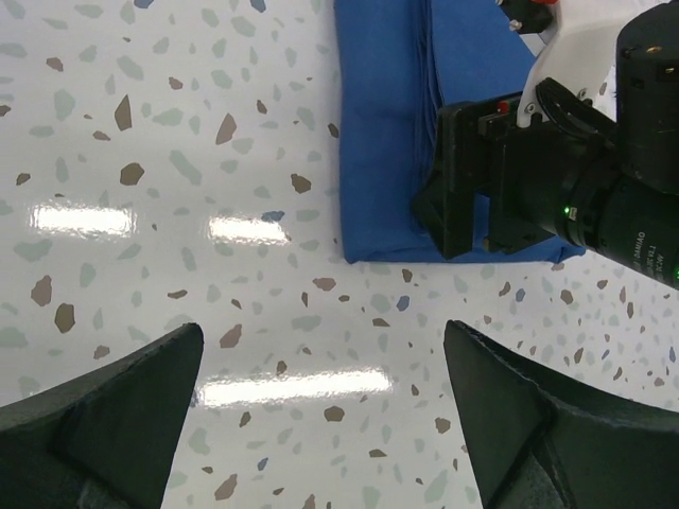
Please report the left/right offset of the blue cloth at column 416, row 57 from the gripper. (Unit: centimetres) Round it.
7 centimetres right
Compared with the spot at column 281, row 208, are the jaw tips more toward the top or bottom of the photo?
bottom
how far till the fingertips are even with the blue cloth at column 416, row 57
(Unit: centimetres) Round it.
~27 centimetres
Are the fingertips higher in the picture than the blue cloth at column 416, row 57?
no
